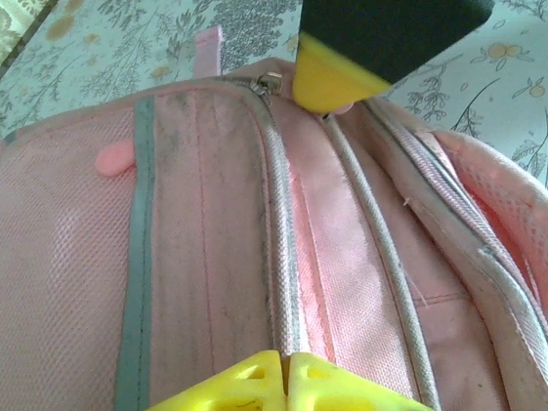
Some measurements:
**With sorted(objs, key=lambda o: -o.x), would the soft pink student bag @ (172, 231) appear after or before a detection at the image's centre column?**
After.

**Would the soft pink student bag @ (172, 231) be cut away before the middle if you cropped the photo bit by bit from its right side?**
No.

